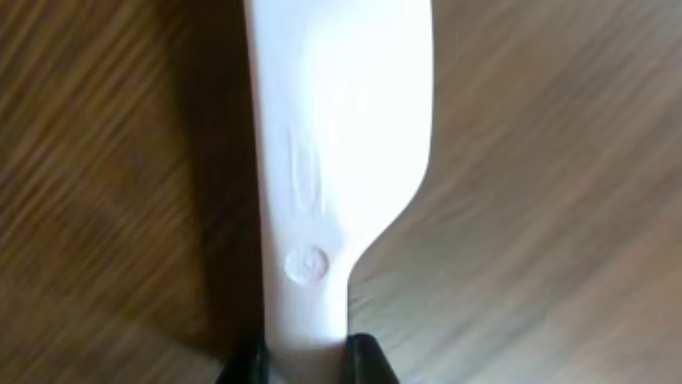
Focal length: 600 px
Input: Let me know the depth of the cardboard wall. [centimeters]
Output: Not found
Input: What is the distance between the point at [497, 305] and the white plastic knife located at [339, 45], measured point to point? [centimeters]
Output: Approximately 6.2 centimeters
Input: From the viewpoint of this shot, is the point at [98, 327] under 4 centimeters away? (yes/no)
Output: No
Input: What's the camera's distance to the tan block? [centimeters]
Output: Tan block not visible
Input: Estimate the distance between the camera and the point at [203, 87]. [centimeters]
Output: Approximately 8.0 centimeters
